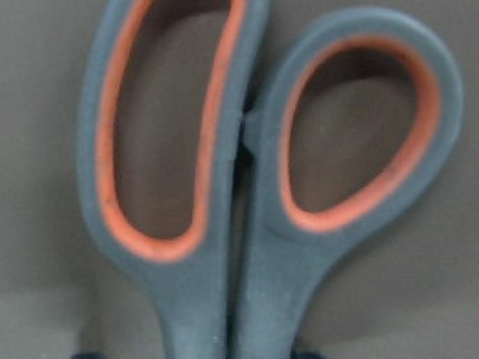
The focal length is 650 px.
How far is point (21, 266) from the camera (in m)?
0.153
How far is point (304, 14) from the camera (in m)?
0.144
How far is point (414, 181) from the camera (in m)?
0.142
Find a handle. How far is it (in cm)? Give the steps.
Pixel: (183, 270)
Endpoints: (78, 160), (232, 179)
Apparent size = sqrt((232 - 78)^2 + (179 - 160)^2) = 155 px
True size: about 3.5 cm
Distance = focal length * true size / apparent size = 650 * 3.5 / 155 = 14.7 cm
